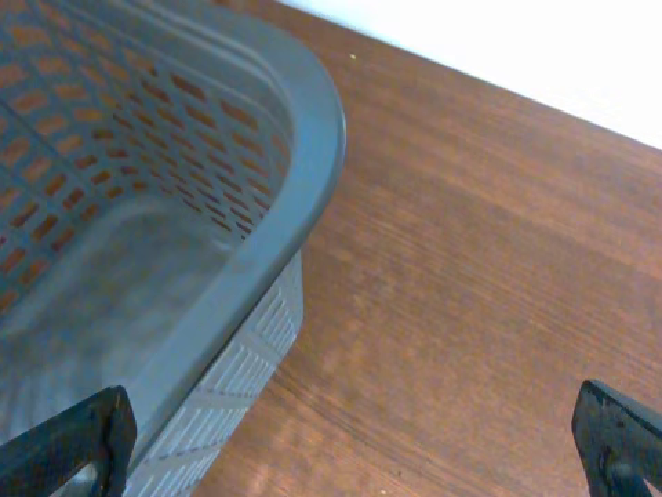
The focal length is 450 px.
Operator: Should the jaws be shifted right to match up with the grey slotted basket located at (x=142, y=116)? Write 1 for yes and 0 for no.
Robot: 0
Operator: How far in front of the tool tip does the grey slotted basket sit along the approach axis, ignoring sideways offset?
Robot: 10.2 in.
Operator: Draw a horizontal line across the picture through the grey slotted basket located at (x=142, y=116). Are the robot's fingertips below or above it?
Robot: Below.
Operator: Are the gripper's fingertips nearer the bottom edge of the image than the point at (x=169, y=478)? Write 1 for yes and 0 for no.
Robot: 0.
